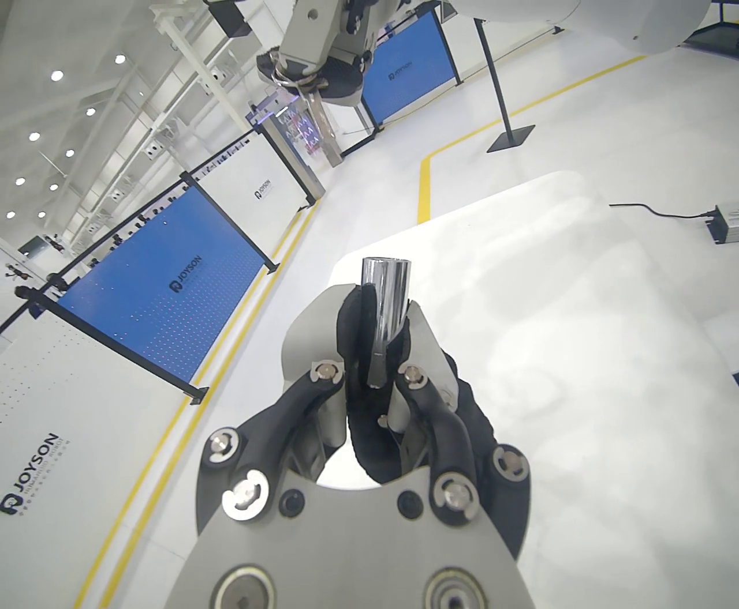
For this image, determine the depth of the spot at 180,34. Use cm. 357.0 cm
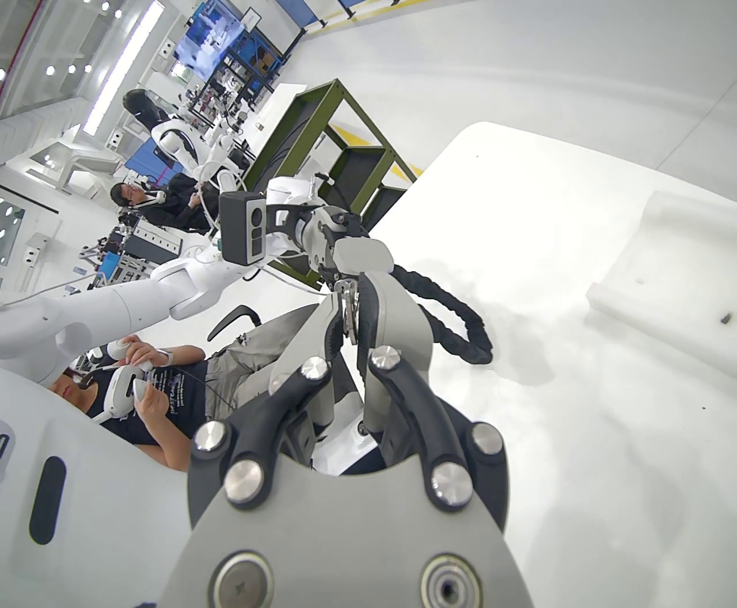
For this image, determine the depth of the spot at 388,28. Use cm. 291.8 cm
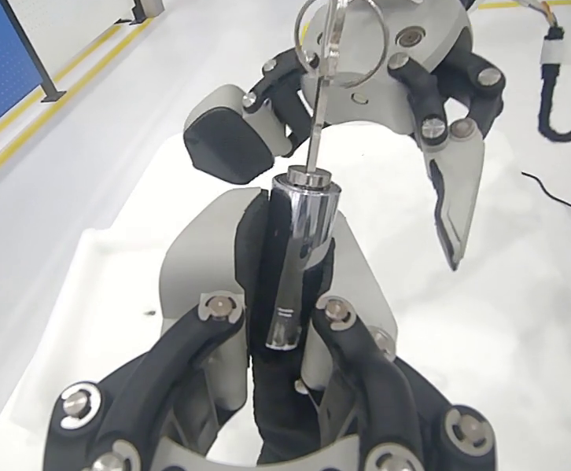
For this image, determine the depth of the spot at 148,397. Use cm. 7.1 cm
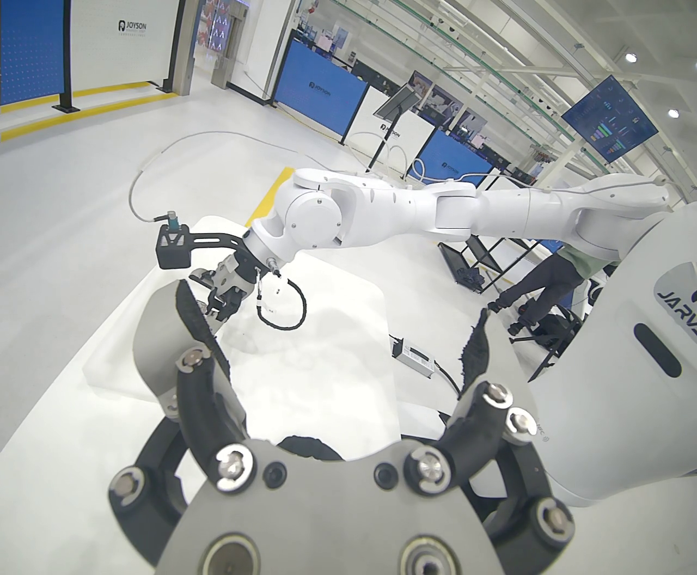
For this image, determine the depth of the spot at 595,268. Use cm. 212.4 cm
